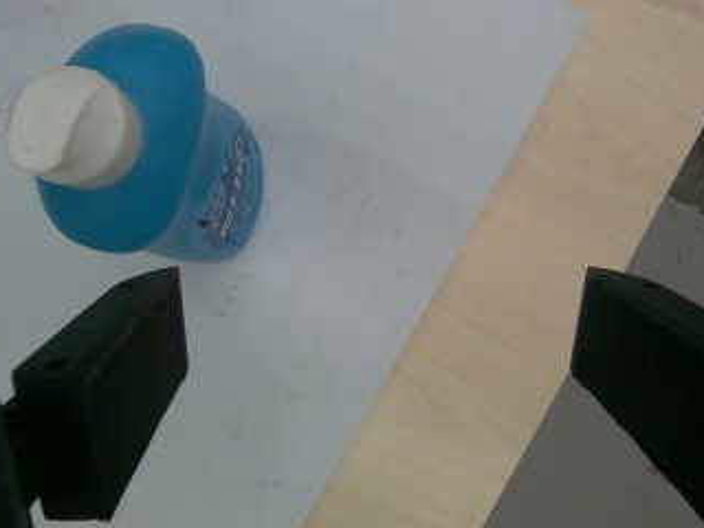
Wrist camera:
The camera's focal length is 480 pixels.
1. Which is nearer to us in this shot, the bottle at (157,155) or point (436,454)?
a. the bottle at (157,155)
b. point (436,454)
a
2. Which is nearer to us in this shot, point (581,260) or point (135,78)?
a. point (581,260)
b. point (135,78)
b
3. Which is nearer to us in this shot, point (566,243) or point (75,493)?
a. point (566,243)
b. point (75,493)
b
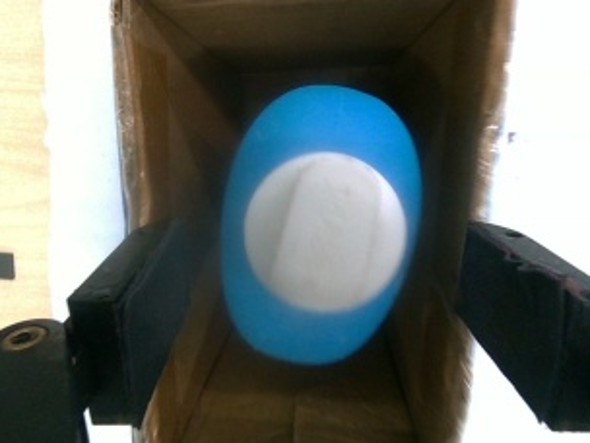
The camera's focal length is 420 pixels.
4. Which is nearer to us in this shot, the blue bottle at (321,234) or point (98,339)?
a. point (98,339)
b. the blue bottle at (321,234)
a
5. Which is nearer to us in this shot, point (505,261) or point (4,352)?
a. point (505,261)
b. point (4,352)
b
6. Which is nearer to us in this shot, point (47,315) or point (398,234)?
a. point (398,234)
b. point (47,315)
a
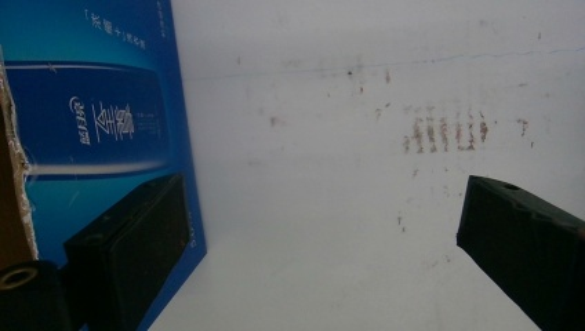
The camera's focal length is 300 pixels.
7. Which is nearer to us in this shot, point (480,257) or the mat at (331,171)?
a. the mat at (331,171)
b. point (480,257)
b
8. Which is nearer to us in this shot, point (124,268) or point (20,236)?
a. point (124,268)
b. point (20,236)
a
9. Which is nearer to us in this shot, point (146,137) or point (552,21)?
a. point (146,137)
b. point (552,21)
a
